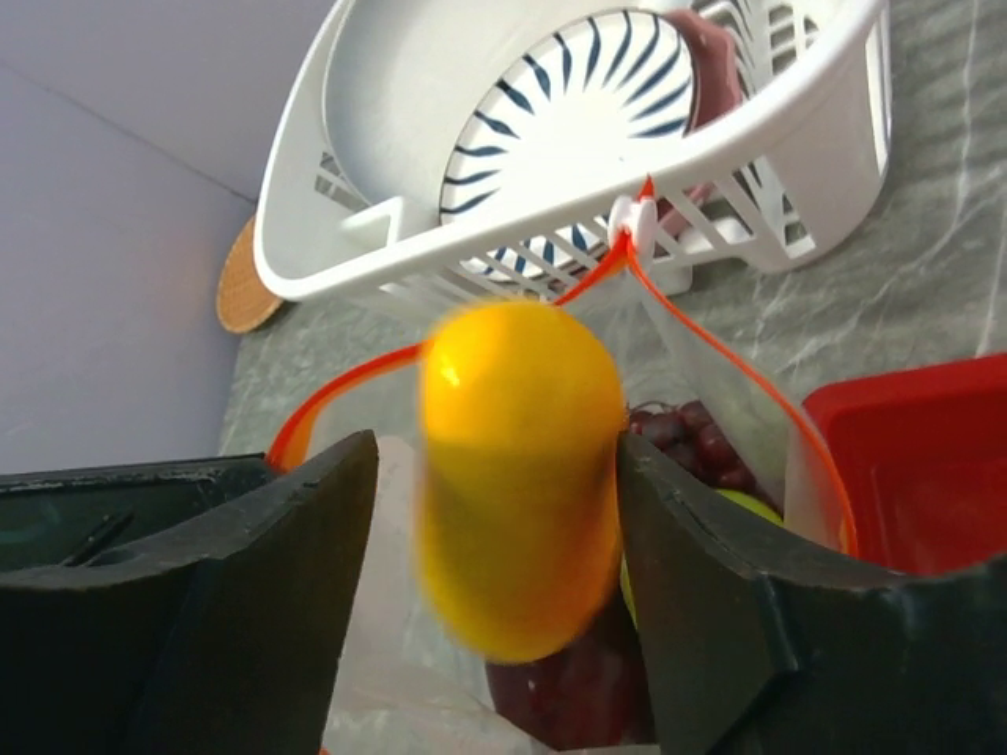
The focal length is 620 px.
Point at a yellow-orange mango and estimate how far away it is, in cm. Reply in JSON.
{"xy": [520, 488], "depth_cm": 14.3}
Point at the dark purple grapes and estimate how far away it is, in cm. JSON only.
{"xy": [677, 434], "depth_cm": 29.5}
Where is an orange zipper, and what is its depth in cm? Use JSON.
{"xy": [323, 405], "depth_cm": 17.2}
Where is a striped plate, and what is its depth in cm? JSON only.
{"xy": [582, 110], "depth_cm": 41.5}
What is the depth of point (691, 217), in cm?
29.2
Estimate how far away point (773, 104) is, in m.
0.215
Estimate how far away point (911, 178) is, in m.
0.337
